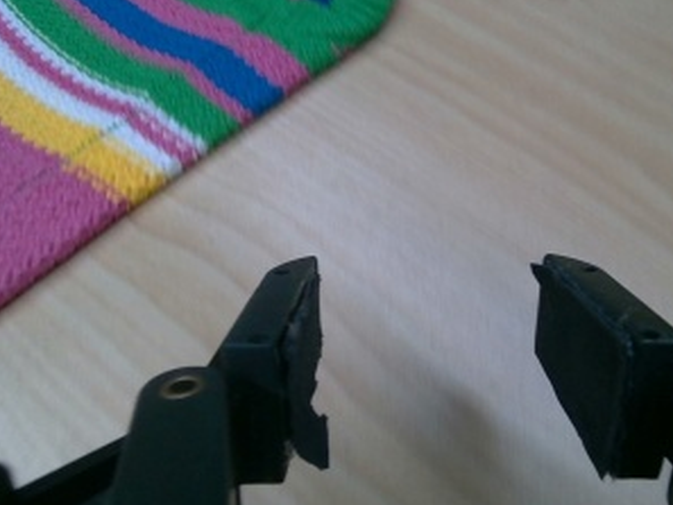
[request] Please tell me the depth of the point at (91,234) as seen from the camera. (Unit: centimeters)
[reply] 16 centimeters
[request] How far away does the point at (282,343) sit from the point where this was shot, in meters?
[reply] 0.07 meters
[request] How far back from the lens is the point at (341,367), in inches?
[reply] 5 inches
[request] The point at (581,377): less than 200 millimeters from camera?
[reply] yep
